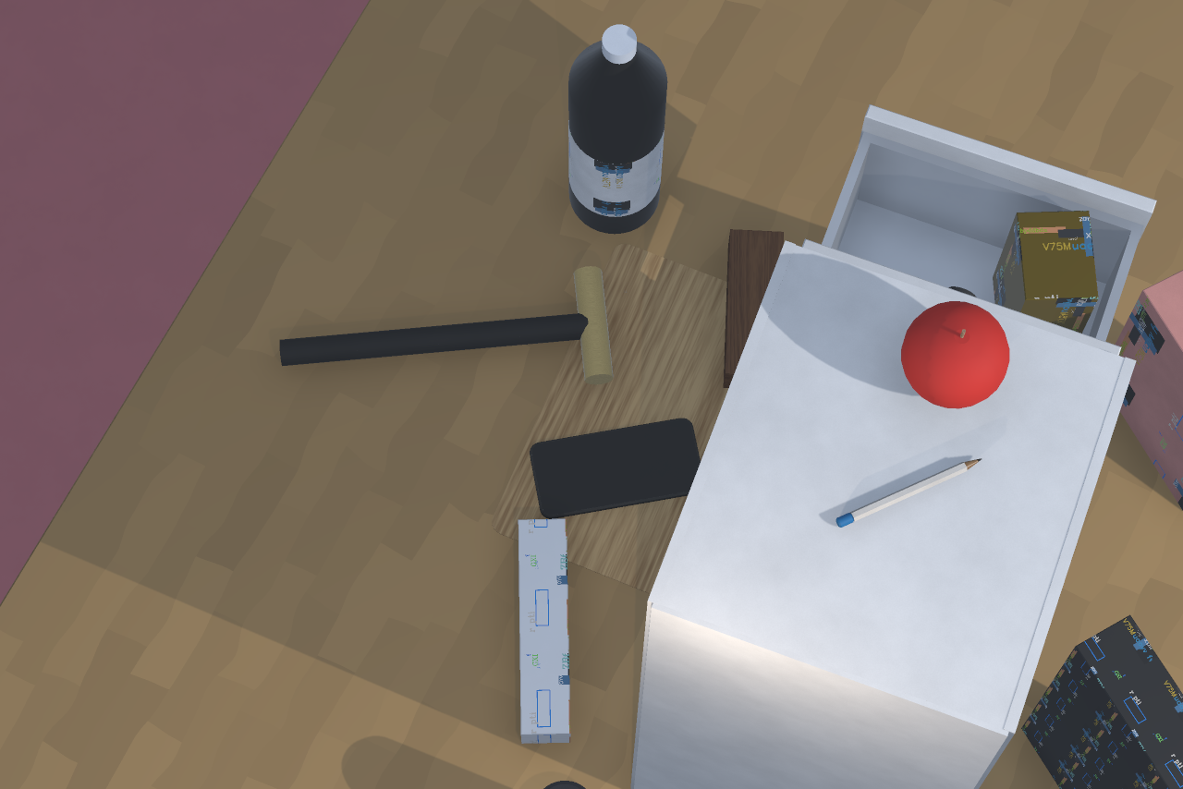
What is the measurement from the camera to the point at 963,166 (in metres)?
2.164

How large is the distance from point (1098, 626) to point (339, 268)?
78.8 centimetres

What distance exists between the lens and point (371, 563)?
247.6cm

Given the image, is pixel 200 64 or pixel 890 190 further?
pixel 200 64

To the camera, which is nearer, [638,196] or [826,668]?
[826,668]

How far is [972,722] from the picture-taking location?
181.6cm

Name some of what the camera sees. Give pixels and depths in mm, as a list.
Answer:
- phone [615,467]: 2500 mm
- bottle [615,132]: 2388 mm

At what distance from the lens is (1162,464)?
98.14 inches

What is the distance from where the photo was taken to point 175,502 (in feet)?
8.189

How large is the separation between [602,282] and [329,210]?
0.907 feet

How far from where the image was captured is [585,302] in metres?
2.541

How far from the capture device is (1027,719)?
7.848ft

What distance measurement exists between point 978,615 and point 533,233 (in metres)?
0.873

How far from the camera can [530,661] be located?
240.6 centimetres

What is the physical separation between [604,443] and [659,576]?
665 millimetres

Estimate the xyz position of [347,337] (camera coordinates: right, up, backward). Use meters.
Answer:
(-0.228, 0.053, -2.527)

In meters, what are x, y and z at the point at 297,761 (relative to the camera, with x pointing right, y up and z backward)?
(-0.263, -0.329, -2.411)

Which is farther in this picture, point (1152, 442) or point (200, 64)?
point (200, 64)
